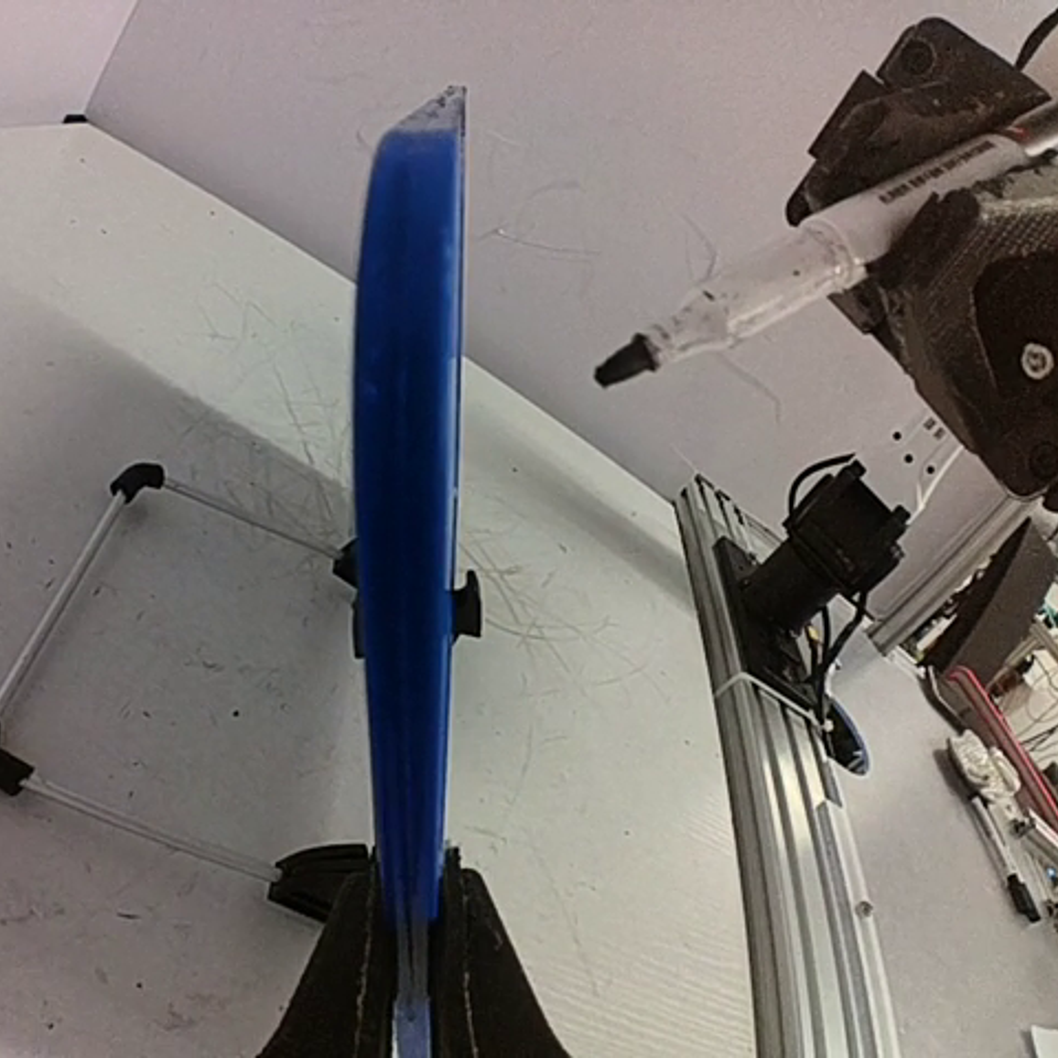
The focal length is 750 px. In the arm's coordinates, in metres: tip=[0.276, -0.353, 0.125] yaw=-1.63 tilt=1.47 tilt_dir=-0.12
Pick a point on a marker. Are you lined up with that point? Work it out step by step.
Marker: pixel (770, 276)
Spot straight below the gripper: below the picture
Offset right in the picture ≈ -0.005 m
Offset up in the picture ≈ 0.028 m
Picture right, in the arm's axes = (cos(yaw), sin(yaw)) = (cos(-1.63), sin(-1.63)) = (-0.059, -0.998)
Picture up, in the arm's axes = (-sin(yaw), cos(yaw)) = (0.998, -0.059)
Move = offset right * picture right + offset up * picture up = -0.005 * (-0.059, -0.998) + 0.028 * (0.998, -0.059) = (0.028, 0.003) m
New position = tip + move = (0.276, -0.353) + (0.028, 0.003) = (0.304, -0.350) m
Length of the move = sqrt(0.028^2 + 0.003^2) = 0.028 m
Lined up (within 0.02 m)? 0.028 >= 0.02, so no
